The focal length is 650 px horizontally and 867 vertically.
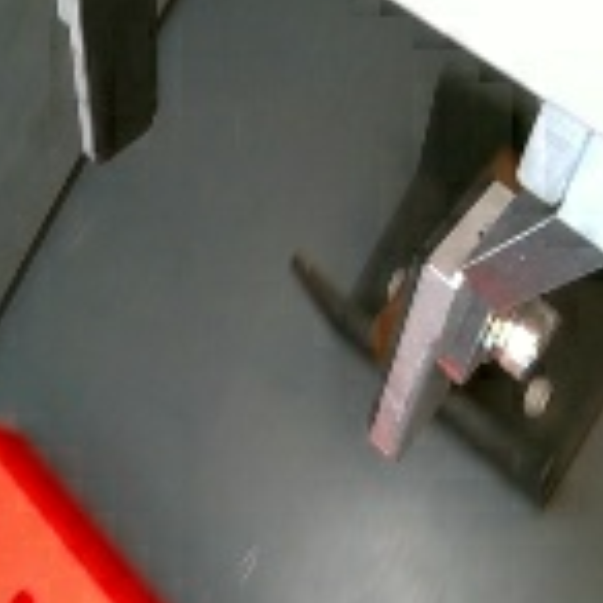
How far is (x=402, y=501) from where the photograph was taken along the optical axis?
321mm

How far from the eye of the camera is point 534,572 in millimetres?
296

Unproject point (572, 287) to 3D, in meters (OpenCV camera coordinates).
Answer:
(0.122, -0.004, 0.317)

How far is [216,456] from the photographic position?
0.357m

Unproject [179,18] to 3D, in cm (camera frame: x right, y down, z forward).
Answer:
(-8.4, -14.4, 44.8)

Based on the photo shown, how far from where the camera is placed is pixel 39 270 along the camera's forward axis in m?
0.434

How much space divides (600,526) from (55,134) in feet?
1.187

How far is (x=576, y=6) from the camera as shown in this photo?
2.93 inches

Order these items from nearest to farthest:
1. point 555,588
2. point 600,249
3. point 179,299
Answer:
point 600,249
point 555,588
point 179,299

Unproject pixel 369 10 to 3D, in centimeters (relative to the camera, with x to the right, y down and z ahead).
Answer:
(3.8, -12.7, 40.1)

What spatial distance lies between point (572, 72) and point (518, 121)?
251 mm

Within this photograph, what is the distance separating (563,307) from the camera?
316 mm

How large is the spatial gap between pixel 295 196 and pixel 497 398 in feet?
0.467

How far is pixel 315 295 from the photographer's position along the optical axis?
11.79 inches

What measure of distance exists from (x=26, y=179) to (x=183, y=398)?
16.7 centimetres

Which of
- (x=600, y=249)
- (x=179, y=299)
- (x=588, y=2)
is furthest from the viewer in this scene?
(x=179, y=299)

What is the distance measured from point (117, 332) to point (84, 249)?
0.186 feet

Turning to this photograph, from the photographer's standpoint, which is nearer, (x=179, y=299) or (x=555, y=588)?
(x=555, y=588)

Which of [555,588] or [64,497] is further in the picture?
[64,497]

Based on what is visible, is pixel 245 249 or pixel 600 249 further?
pixel 245 249

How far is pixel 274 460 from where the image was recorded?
1.135 ft

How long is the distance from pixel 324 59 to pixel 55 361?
0.221 meters

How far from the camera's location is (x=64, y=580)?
31.1cm
